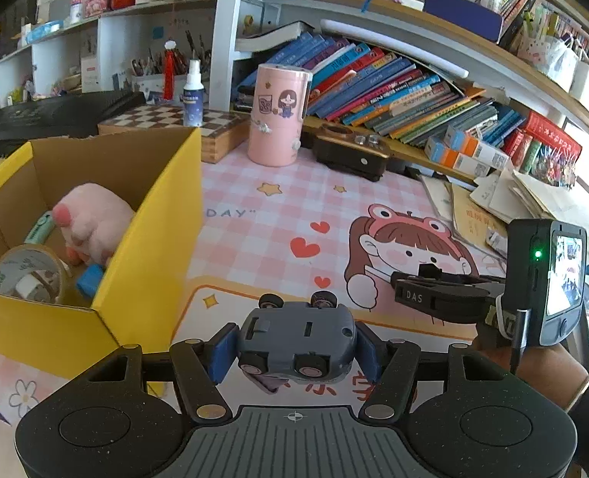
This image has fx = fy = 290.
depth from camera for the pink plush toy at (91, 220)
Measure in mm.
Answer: Approximately 205mm.
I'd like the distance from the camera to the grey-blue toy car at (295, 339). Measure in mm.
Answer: Approximately 118mm.
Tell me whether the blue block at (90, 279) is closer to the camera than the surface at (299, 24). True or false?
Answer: True.
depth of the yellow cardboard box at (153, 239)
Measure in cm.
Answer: Approximately 16.3cm.
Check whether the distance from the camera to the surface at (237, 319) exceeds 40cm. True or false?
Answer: False.
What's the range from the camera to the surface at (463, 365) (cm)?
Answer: Approximately 7.1cm.
